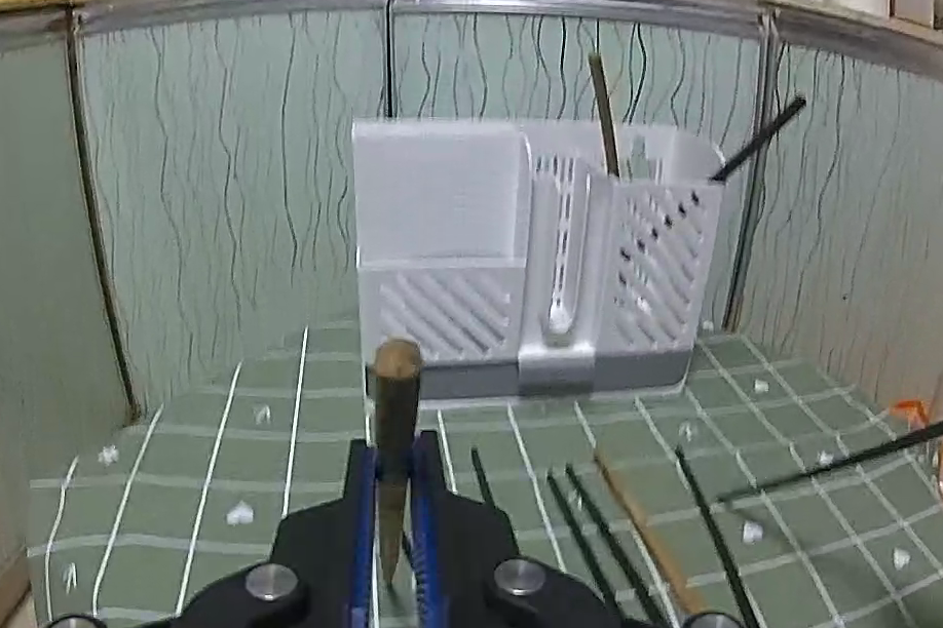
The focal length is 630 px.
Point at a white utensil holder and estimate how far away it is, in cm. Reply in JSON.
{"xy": [532, 273], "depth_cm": 39.0}
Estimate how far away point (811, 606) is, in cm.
25.4
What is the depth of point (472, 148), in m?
0.370
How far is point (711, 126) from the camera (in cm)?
65.4
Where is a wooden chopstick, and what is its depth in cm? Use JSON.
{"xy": [686, 593], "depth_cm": 27.3}
